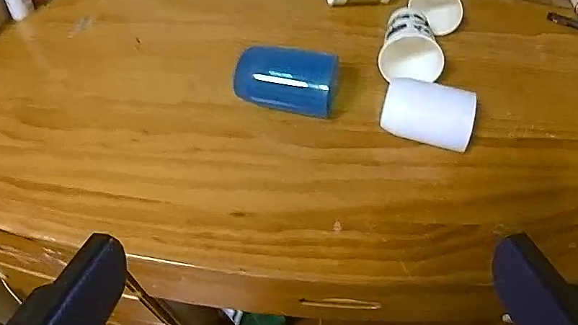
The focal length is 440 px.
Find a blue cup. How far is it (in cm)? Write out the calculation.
Position in the image: (273, 76)
Endpoints: (235, 69), (334, 87)
Size in pixels = sqrt((334 - 235)^2 + (87 - 69)^2) = 101 px
Real size: about 10.2 cm
Distance = focal length * real size / size in pixels = 440 * 10.2 / 101 = 44.4 cm
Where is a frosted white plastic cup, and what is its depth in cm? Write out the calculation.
Position in the image: (425, 112)
Endpoints: (384, 102), (474, 124)
Size in pixels = sqrt((474 - 384)^2 + (124 - 102)^2) = 93 px
Real size: about 9.0 cm
Distance = focal length * real size / size in pixels = 440 * 9.0 / 93 = 42.6 cm
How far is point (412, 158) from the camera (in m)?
0.434
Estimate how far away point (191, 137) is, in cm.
44.7
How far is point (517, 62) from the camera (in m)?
0.538
